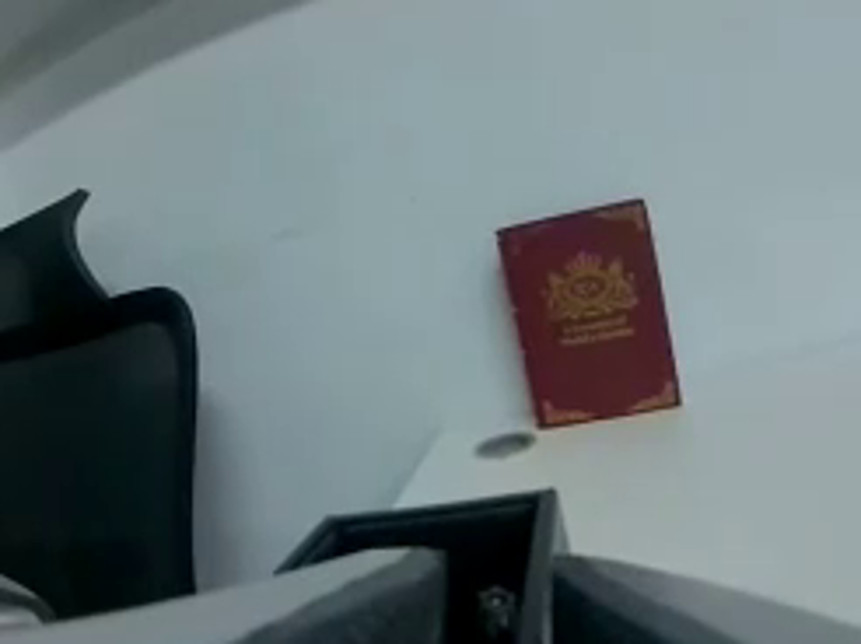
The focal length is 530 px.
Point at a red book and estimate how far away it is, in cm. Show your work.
Pixel: (593, 316)
Edge pixels: (516, 329), (664, 302)
Size in the image = sqrt((664 - 516)^2 + (329 - 302)^2) = 150 px
Physical size ≈ 15.5 cm
Distance from the camera = focal length * physical size / size in the image = 530 * 15.5 / 150 = 54.8 cm
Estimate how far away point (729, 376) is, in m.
0.577
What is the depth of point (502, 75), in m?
0.591
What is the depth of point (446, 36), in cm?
59.3
